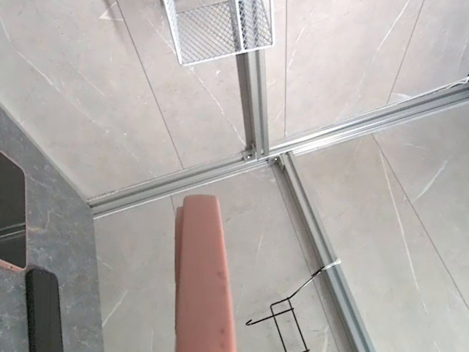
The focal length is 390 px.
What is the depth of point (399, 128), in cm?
94.6
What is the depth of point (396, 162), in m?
0.907
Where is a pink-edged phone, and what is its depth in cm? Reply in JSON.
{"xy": [4, 173], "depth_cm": 54.5}
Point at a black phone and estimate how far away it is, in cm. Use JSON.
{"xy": [44, 310], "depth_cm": 55.6}
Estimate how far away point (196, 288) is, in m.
0.084
